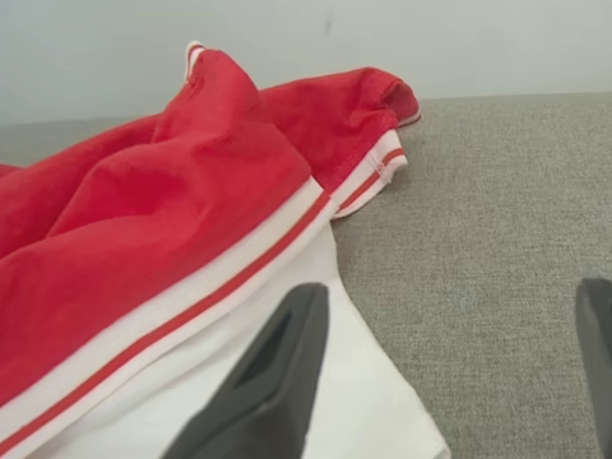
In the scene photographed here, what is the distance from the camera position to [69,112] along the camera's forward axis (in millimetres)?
625

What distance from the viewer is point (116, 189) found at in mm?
228

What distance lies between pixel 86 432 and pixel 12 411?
20mm

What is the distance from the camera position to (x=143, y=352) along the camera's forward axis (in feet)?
0.678

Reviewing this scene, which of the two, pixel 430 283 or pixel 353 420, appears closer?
pixel 353 420

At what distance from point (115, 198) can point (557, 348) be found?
0.154 metres

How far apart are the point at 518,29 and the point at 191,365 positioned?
39.8 centimetres

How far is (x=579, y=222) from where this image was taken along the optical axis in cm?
24.2

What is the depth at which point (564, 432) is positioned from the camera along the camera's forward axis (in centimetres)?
17.1

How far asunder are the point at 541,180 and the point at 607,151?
0.047 metres

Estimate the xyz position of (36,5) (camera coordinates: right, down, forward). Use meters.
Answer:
(-0.209, -0.179, 0.567)

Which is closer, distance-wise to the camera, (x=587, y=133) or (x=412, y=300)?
(x=412, y=300)

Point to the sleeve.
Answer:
(321, 440)

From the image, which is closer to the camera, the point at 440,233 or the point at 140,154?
the point at 140,154

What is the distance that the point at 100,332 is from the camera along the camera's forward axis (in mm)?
206

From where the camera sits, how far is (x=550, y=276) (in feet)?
0.722

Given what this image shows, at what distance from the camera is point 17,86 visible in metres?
0.619

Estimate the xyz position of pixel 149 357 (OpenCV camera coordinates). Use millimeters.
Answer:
(-45, 39, 207)
